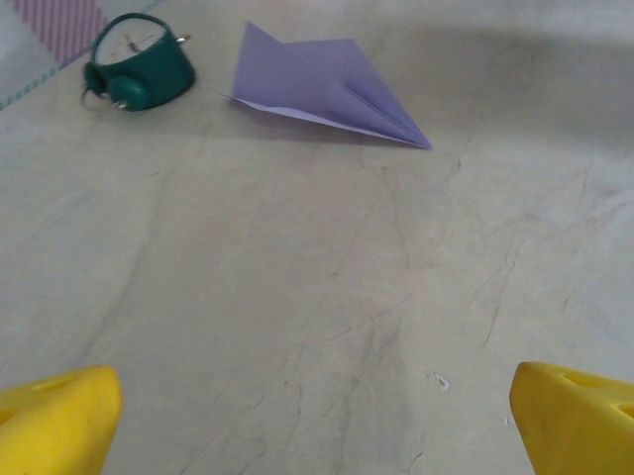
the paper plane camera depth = 316 millimeters
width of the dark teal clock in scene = 96 millimeters
